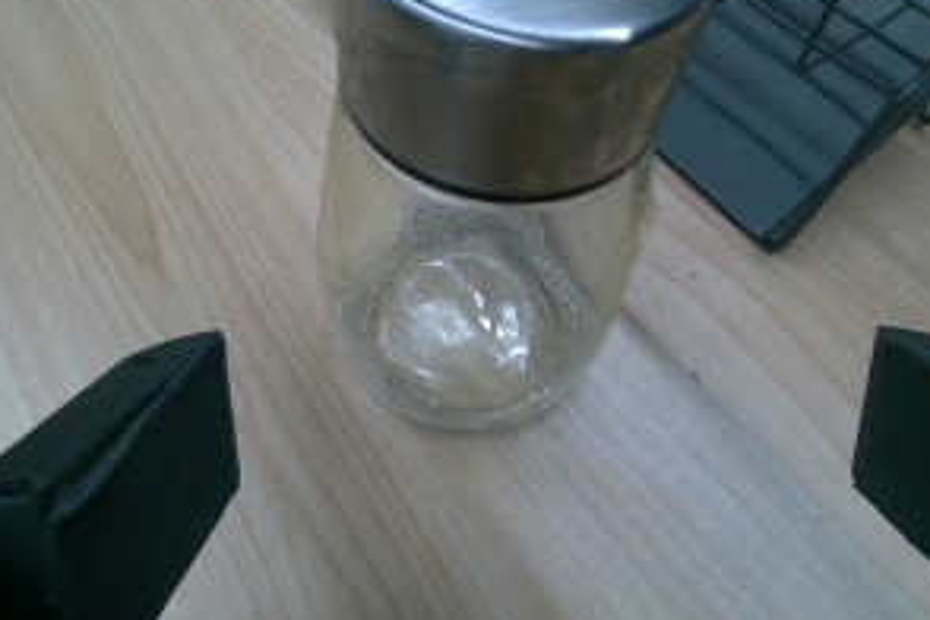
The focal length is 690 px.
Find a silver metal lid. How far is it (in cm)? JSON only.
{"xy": [520, 30], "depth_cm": 7.4}
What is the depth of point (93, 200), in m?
0.182
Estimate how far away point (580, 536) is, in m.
0.152
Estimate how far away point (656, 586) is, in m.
0.148
